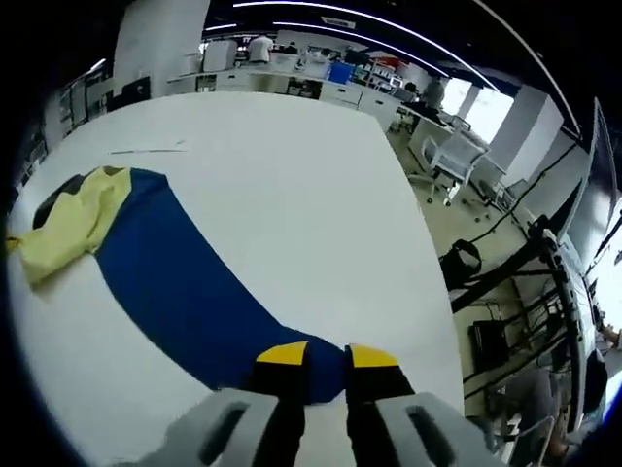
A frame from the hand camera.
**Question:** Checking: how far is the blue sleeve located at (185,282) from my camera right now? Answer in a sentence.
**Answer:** Measured from the camera, the blue sleeve located at (185,282) is 6.3 inches away.

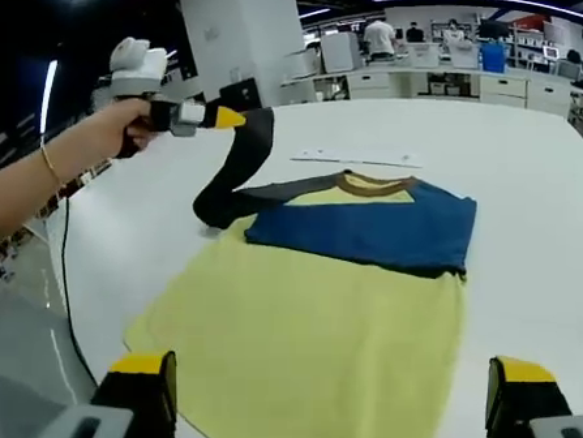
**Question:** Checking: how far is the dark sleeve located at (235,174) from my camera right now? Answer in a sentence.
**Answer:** Measured from the camera, the dark sleeve located at (235,174) is 15.0 inches away.

